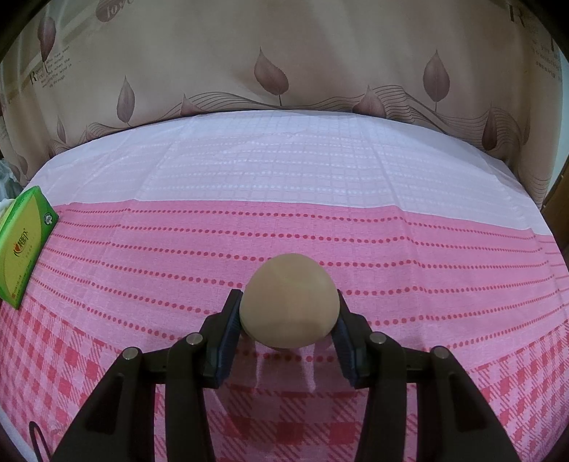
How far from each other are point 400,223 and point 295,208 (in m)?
0.082

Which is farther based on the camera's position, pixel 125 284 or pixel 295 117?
pixel 295 117

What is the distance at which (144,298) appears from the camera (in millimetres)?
117

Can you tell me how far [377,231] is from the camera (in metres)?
0.150

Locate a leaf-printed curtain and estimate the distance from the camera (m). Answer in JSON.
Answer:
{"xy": [285, 47], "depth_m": 0.226}

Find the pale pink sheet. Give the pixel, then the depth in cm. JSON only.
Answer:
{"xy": [285, 156], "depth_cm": 21.4}

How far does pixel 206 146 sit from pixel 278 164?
0.098 metres

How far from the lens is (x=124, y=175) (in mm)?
216

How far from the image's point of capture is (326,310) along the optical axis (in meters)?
0.087

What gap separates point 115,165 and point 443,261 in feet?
1.253

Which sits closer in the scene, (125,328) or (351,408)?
(351,408)

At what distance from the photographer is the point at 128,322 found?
0.105 m

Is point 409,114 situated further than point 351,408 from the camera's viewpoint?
Yes

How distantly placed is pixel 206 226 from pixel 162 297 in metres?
0.060

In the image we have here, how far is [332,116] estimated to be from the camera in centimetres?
28.6

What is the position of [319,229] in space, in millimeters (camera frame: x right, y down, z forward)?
(24, -1, 151)

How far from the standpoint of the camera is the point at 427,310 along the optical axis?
0.359 feet

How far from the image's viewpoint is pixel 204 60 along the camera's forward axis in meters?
0.243

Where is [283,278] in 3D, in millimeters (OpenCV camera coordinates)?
(-1, 20, 90)

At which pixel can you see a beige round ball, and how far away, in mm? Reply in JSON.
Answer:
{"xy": [288, 302], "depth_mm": 86}
